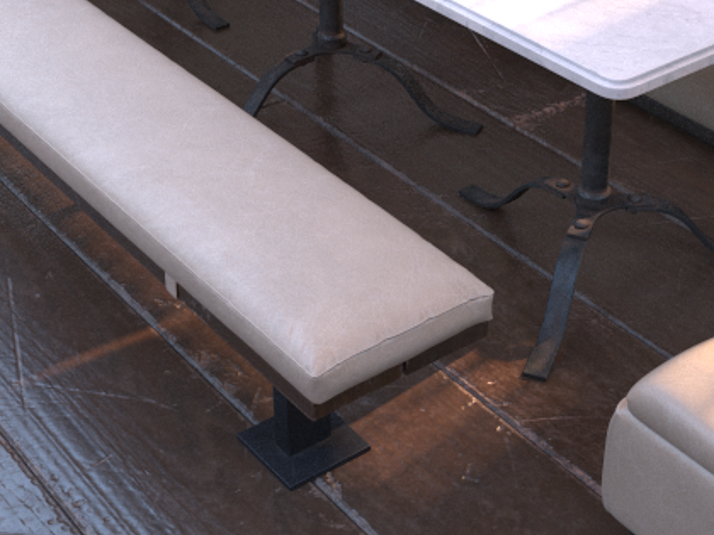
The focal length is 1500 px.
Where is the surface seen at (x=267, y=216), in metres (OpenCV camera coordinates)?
(-0.13, -0.08, 2.21)

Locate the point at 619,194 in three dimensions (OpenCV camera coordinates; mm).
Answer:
(478, -132, 2723)

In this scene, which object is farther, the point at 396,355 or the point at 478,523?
the point at 478,523

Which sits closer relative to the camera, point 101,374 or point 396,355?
point 396,355

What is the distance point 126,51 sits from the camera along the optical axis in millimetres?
2663

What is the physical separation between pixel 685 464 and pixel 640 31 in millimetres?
595

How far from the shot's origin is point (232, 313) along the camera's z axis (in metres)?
2.07

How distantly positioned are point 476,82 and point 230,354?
43.1 inches

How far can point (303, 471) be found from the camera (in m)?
2.34

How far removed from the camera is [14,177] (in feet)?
10.1

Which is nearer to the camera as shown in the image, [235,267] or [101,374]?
[235,267]

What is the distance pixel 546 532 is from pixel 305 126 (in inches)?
50.2

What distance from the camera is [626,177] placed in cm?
305

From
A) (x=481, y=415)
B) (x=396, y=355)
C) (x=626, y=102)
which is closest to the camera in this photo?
(x=396, y=355)

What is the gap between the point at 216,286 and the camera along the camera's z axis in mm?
2098

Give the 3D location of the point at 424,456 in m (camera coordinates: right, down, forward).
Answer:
(0.11, 0.29, 2.38)

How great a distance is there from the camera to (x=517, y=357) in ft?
8.44

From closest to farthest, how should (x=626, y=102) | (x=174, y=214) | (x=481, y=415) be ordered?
(x=174, y=214), (x=481, y=415), (x=626, y=102)

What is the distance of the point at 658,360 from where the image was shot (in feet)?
8.39

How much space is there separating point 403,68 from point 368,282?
1.24 m

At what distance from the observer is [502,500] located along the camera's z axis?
90.3 inches

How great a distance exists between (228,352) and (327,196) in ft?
1.50

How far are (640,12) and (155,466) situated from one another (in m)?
1.00
